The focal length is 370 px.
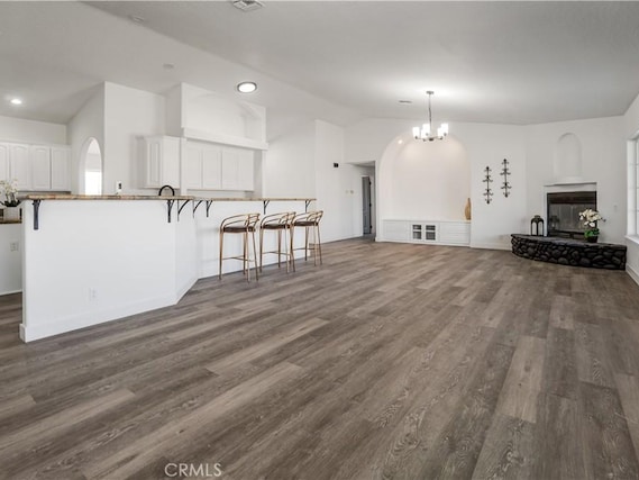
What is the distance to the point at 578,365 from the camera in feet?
8.08

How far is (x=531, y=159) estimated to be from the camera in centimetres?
777

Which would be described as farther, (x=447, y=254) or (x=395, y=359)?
(x=447, y=254)

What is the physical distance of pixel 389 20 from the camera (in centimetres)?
357

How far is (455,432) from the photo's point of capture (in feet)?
5.69

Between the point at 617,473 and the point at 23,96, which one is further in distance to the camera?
the point at 23,96

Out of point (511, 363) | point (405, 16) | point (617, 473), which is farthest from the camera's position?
point (405, 16)

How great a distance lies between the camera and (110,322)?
3.22m

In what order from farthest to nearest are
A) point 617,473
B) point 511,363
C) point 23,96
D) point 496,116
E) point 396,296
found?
point 496,116
point 23,96
point 396,296
point 511,363
point 617,473

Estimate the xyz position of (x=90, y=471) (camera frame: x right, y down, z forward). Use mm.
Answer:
(-909, 917, 1425)

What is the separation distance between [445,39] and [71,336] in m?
4.40

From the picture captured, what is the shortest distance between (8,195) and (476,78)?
6.72 metres

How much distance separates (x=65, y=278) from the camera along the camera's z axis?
297cm

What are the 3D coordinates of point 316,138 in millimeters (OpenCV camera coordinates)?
(-93, -2542, 9261)

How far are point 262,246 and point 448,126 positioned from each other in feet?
18.1

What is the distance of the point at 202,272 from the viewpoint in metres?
5.15

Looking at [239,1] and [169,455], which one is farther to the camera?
[239,1]

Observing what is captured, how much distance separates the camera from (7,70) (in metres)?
5.17

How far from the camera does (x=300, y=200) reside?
6866 millimetres

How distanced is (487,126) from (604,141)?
209 centimetres

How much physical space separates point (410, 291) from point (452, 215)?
19.0ft

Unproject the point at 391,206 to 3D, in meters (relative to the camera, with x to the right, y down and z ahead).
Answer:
(1.97, -0.93, 10.25)

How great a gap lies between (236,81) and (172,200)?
365cm
